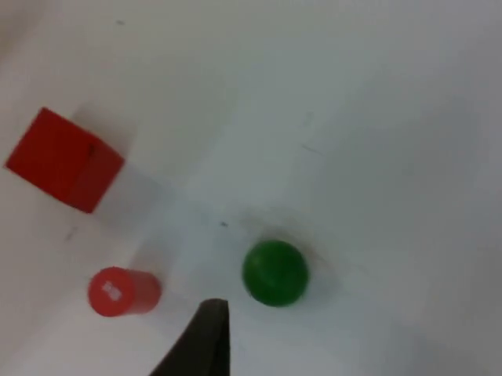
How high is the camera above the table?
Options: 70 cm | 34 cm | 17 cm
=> 34 cm
